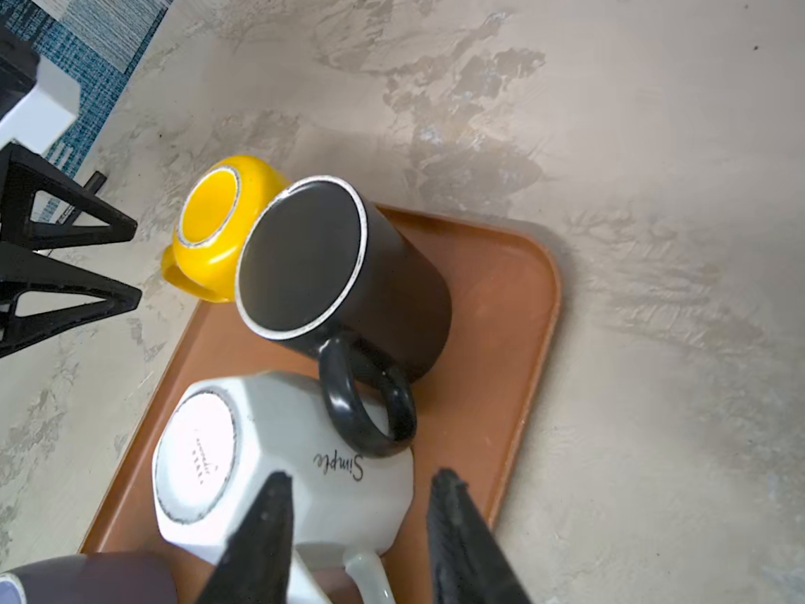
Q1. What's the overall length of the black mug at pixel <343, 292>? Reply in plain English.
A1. At its longest, the black mug at pixel <343, 292> measures roughly 12.0 centimetres.

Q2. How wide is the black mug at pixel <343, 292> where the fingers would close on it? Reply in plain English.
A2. The black mug at pixel <343, 292> is approximately 7.6 centimetres in width.

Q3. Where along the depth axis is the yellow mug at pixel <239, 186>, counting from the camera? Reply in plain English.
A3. The distance from the camera to the yellow mug at pixel <239, 186> is 27.1 centimetres.

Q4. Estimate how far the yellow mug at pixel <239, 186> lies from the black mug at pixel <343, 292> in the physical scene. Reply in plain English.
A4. distance from the black mug at pixel <343, 292> to the yellow mug at pixel <239, 186> is roughly 10.4 centimetres

